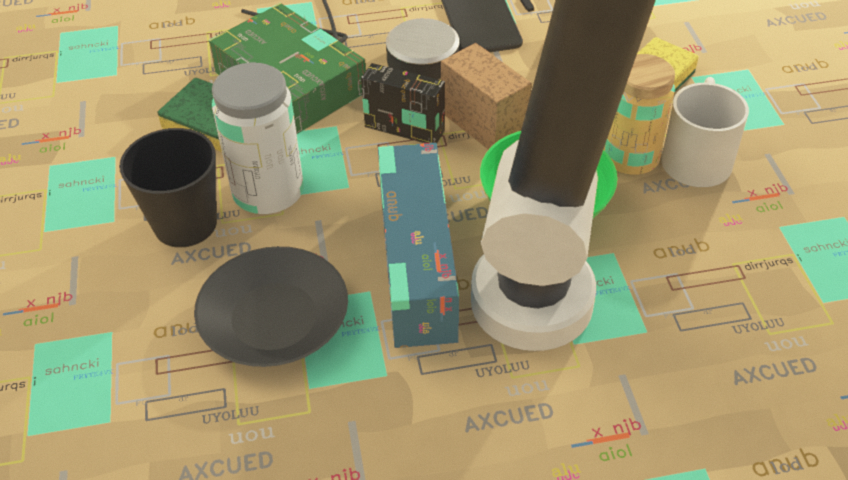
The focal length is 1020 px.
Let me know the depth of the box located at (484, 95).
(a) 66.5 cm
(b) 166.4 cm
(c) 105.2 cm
c
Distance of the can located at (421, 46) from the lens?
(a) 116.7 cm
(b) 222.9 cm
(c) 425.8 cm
a
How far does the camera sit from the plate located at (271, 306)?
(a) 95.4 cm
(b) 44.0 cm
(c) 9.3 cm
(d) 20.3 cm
a
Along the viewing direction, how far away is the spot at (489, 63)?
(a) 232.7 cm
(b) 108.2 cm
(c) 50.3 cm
b
